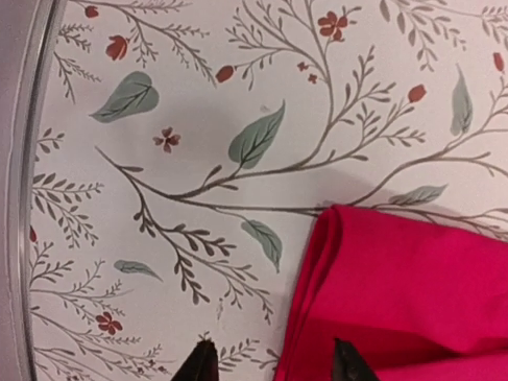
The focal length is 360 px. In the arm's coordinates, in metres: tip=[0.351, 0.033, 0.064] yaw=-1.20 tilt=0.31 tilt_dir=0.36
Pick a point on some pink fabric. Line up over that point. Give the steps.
Pink fabric: pixel (481, 331)
Where the gripper would land: (274, 269)
Offset right in the picture: about 0.109 m
Offset up in the picture: about -0.040 m
Picture right, in the arm's axes = (cos(yaw), sin(yaw)) = (cos(-1.20), sin(-1.20)) = (0.362, -0.932)
Picture up, in the arm's axes = (-sin(yaw), cos(yaw)) = (0.932, 0.362)
Move = offset right * picture right + offset up * picture up = 0.109 * (0.362, -0.932) + (-0.040) * (0.932, 0.362) = (0.002, -0.116) m
Target = tip + move = (0.351, 0.033) + (0.002, -0.116) = (0.353, -0.083) m
Length of the move = sqrt(0.002^2 + (-0.116)^2) = 0.116 m
Already lined up (within 0.02 m)? 0.116 >= 0.02, so no
